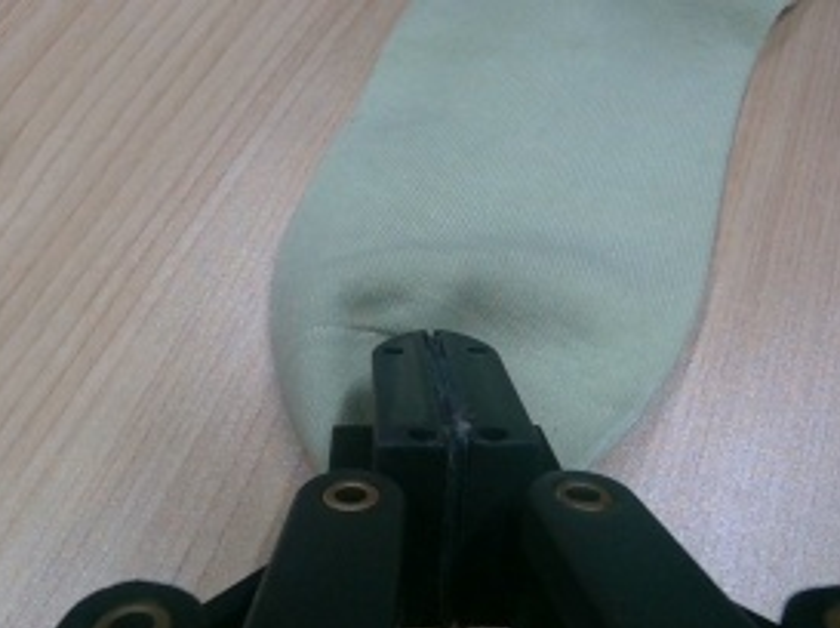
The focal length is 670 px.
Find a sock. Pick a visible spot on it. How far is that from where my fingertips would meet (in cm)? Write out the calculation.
Where the fingertips would meet: pixel (423, 414), depth: about 11.4 cm
Sock: pixel (503, 220), depth: about 11.6 cm
Ahead = object depth - fingertip depth = 11.6 - 11.4 = 0.2 cm
Right of the fingertips: about 1.4 cm
Down from the fingertips: about -3.4 cm
Straight-line distance = sqrt(ahead^2 + right^2 + down^2) = sqrt(0.2^2 + 1.4^2 + (-3.4)^2) = 3.7 cm
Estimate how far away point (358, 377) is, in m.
0.102
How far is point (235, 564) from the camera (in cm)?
10.5
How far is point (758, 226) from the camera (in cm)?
12.8
